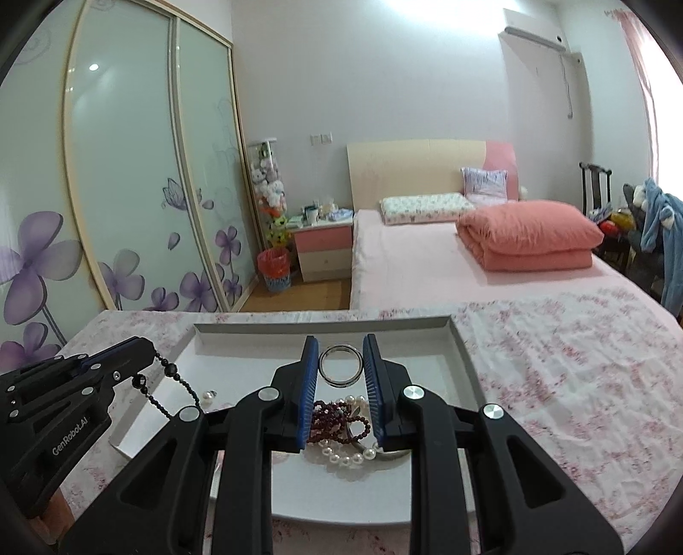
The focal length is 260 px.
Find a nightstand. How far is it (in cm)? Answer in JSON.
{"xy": [325, 243], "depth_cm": 195.2}
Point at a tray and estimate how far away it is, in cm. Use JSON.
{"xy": [229, 359], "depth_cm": 29.3}
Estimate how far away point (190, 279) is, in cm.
134.3
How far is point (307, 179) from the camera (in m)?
2.08
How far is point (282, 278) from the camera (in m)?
2.00
